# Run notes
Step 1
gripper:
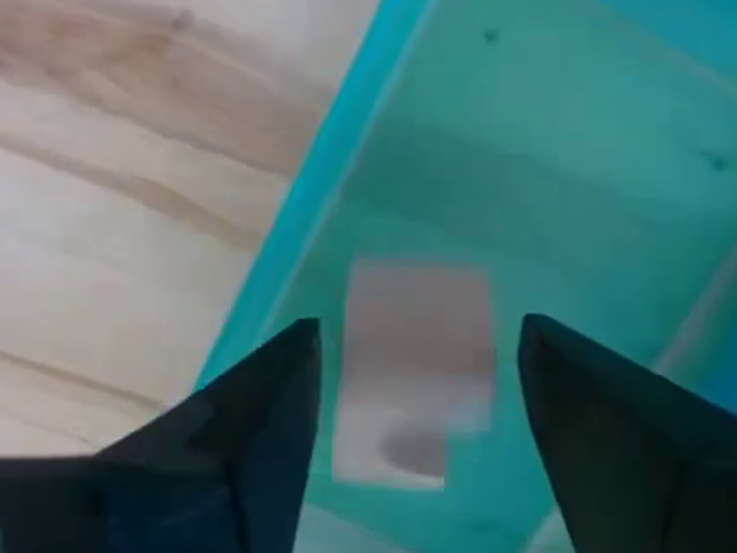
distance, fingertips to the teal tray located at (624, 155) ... 90 mm.
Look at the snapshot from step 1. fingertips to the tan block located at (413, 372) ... 7 mm.
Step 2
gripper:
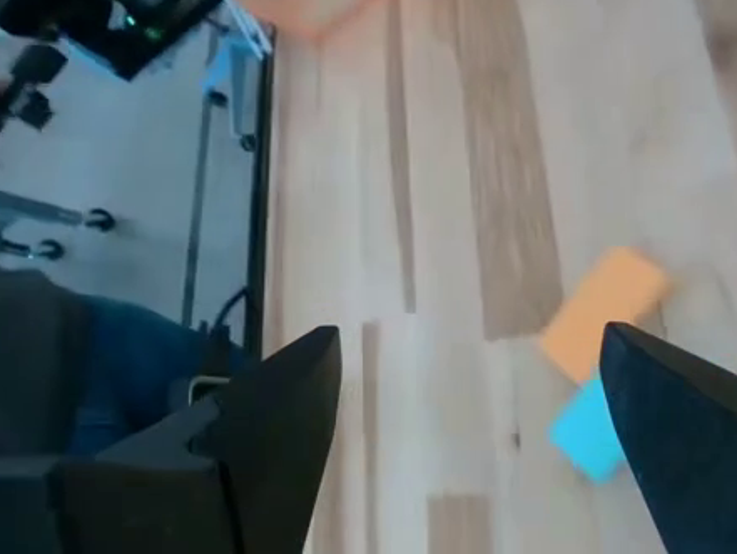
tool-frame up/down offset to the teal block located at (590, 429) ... 94 mm down.
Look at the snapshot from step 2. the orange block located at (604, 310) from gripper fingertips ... 148 mm.
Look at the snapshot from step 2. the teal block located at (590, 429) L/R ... Right.
